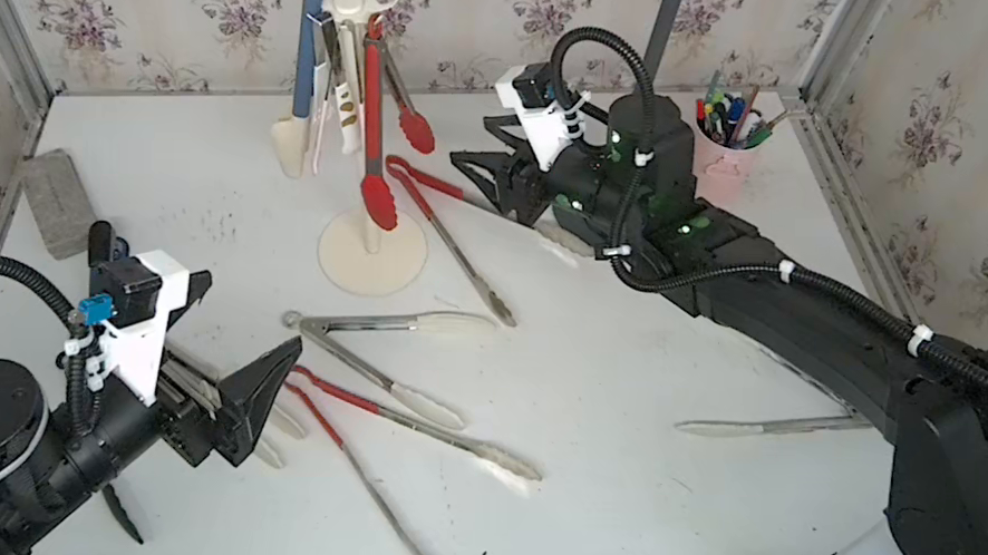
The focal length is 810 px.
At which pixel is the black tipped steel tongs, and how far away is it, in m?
(113, 497), 0.826 m
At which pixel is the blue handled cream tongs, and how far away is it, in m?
(289, 136), 0.867 m
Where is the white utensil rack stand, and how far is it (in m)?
(388, 261), 1.043 m
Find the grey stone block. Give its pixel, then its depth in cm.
(64, 213), 105.1 cm
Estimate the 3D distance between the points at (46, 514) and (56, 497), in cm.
1.0
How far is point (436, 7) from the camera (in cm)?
116.2
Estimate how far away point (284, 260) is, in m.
1.04
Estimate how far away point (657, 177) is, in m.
0.64
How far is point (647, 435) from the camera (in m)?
0.90
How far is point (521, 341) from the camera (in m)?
0.98
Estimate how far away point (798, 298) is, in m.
0.56
